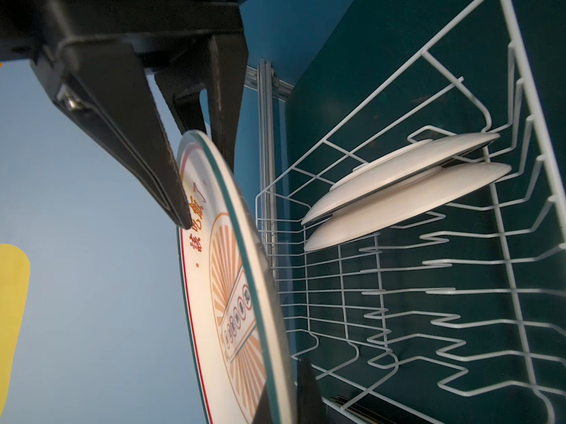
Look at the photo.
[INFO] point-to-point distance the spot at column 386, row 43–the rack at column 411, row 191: 35.8 cm
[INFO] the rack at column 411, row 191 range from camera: 15.7 cm
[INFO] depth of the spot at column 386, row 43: 40.3 cm
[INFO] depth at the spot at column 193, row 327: 20.5 cm
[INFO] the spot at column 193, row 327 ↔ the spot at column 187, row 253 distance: 6.2 cm
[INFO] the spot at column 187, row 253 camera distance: 20.1 cm
